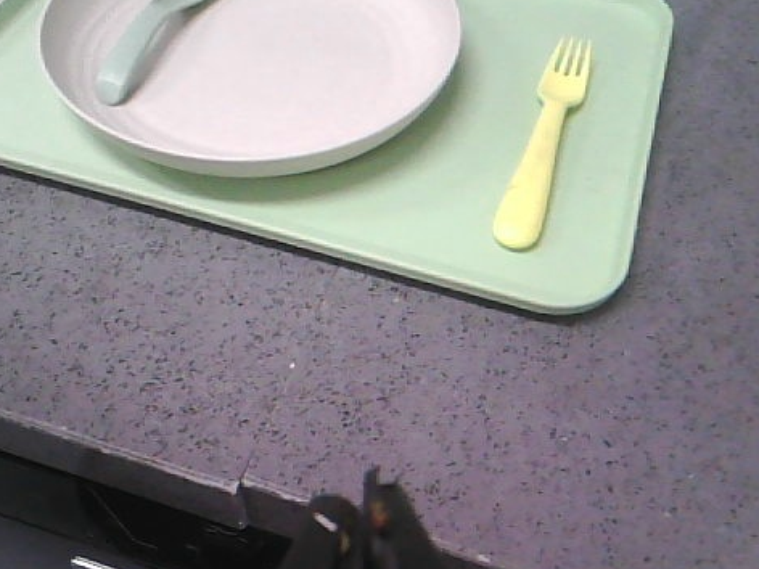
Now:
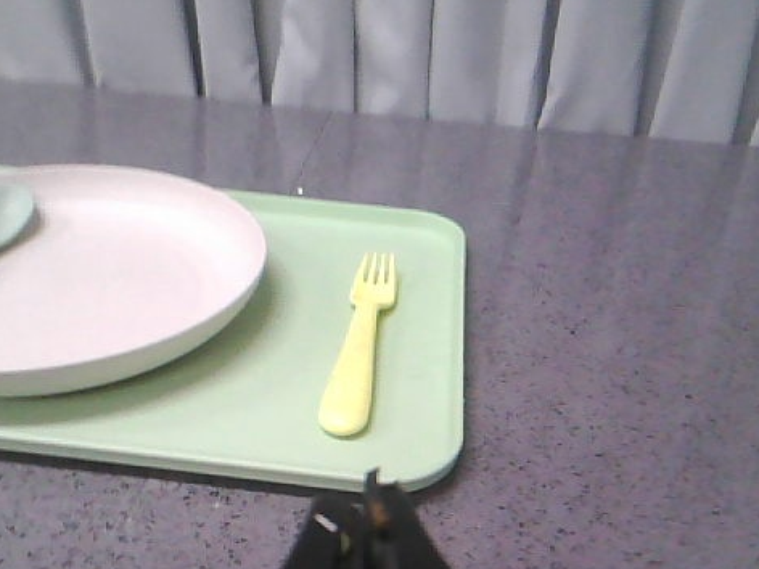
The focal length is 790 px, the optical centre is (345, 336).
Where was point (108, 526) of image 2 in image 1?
[308, 306]
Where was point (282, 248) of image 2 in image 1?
[474, 17]
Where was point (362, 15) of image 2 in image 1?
out of view
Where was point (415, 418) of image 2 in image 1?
[584, 236]
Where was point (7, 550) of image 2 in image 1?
[229, 315]
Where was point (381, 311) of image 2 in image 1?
[569, 109]
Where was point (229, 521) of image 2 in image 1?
[406, 316]
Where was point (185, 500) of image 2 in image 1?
[370, 292]
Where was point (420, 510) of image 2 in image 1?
[574, 329]
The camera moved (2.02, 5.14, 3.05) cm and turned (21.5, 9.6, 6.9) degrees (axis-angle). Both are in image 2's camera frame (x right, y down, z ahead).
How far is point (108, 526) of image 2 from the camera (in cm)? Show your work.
In image 1: (308, 306)
Lens distortion: small
Corrected for the turn = (308, 306) rotated by (-21.5, -9.6, -6.9) degrees = (181, 630)
Parallax in y = 630 - 526 = 104 px
Pixels from centre = 630 - 336 = 294 px
Depth = (focal length * move down - pixels from centre * move ahead) / parallax = (790 * 5.14 - 294 * 3.05) / 104 = (4060.6 - 896.7) / 104 = 3163.9 / 104 = 30.4 cm
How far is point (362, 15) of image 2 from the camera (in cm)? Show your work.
In image 1: out of view, so can't triangulate
Depth ~ 72.0 cm
